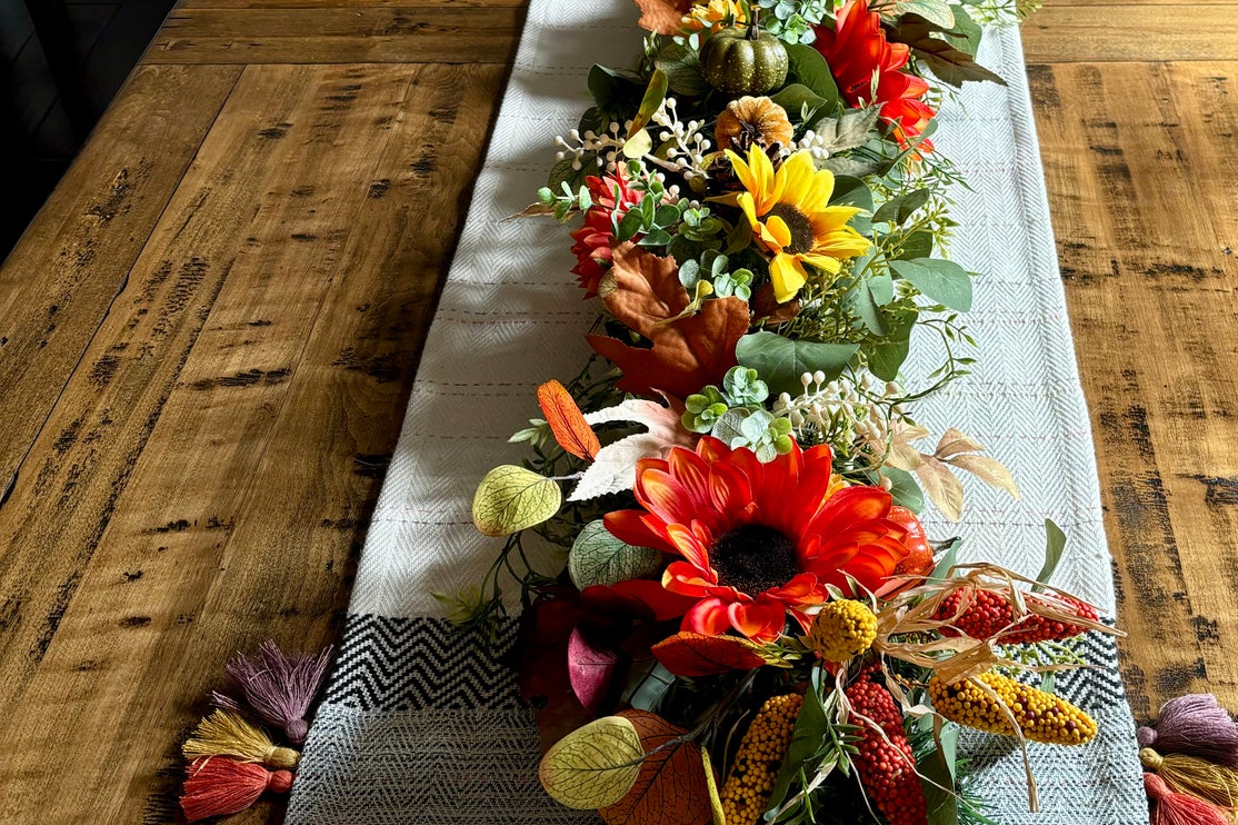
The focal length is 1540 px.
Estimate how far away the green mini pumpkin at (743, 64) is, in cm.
94.0
